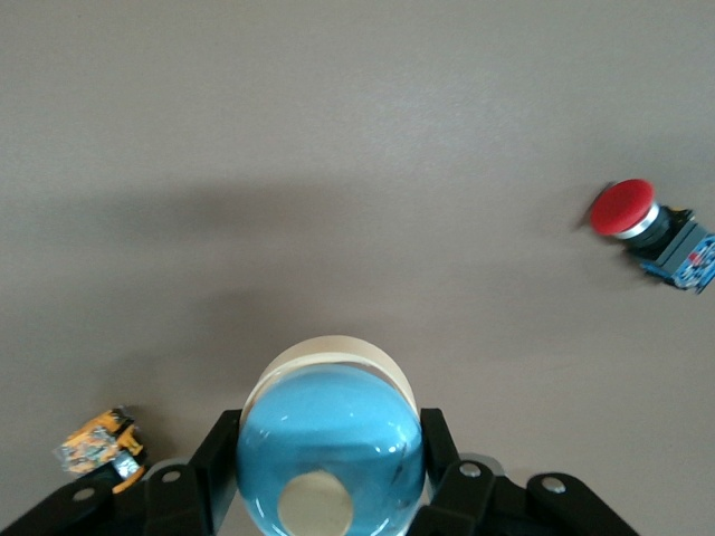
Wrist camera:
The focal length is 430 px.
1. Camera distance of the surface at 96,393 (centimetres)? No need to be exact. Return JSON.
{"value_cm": 28}
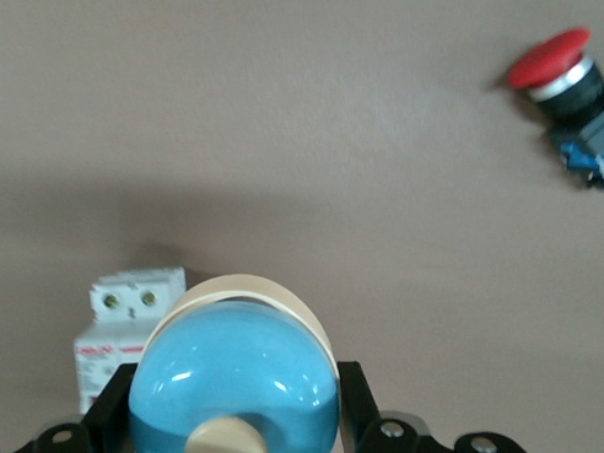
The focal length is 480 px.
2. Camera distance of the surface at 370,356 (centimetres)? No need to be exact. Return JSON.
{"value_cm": 27}
